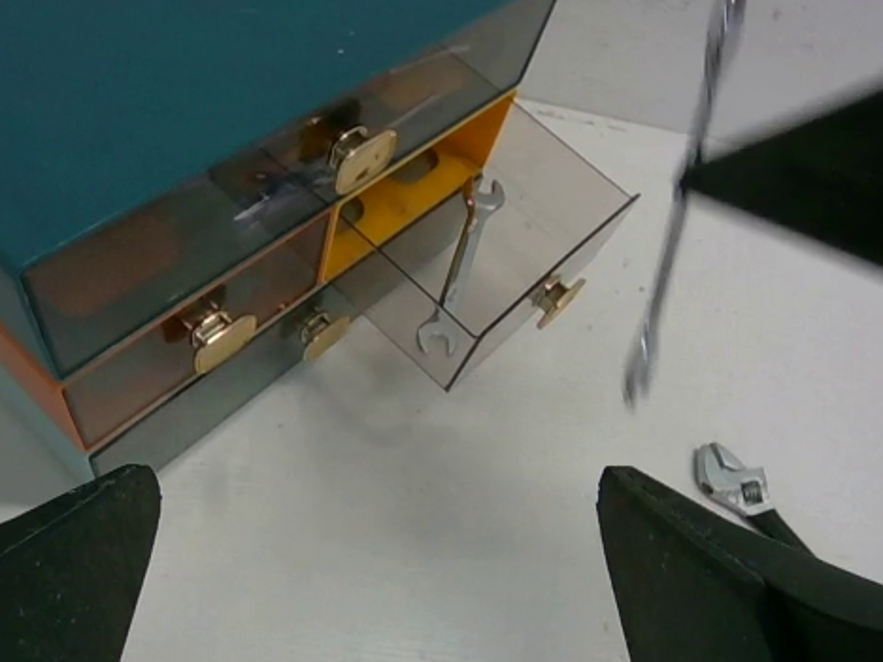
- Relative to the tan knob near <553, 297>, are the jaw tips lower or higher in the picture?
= Lower.
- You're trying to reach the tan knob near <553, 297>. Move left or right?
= right
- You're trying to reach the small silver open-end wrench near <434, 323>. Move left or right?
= right
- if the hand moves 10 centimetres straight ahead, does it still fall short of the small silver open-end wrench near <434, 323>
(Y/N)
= Y.
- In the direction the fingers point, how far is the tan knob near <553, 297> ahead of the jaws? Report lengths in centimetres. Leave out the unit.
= 22.9
